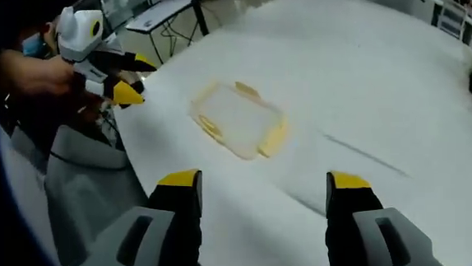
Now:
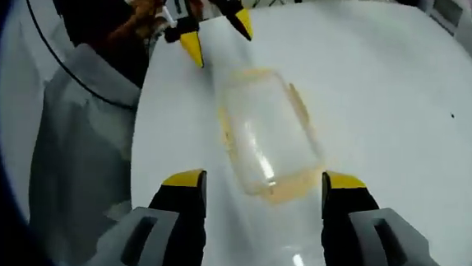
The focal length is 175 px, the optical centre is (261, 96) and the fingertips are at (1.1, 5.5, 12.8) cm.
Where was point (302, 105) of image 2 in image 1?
[250, 90]
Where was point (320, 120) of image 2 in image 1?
[266, 94]
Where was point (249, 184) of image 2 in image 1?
[244, 153]
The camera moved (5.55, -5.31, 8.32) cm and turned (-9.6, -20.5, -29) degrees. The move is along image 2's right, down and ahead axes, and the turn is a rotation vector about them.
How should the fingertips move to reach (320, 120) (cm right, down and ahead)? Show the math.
In image 1: (266, 94)
Lens distortion: small
Corrected for the turn = (266, 94) rotated by (9.6, 20.5, 29) degrees = (338, 84)
Disparity in y = 84 - 120 = -36 px
Pixels from centre = 84 - 96 = -12 px
Depth = (focal length * move down - pixels from centre * move ahead) / disparity = (175 * (-5.31) - (-12) * 8.32) / (-36) = (-929.25 - (-99.84)) / (-36) = -829.41 / (-36) = 23.0 cm
Right of the camera: about 8.2 cm
Down from the camera: about 3.3 cm
Offset = (right, down, depth) - fingertips = (8.2, 3.3, 23.0) - (1.1, 5.5, 12.8) = (7.1, -2.2, 10.2) cm
Between the fingers? no
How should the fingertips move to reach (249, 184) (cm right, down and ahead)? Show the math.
In image 1: (244, 153)
Lens distortion: too large to triangulate
Depth by eye: about 18.0 cm
Right of the camera: about -1.3 cm
Down from the camera: about 10.0 cm
Offset = (right, down, depth) - fingertips = (-1.3, 10.0, 18.0) - (1.1, 5.5, 12.8) = (-2.4, 4.5, 5.2) cm
Between the fingers? no
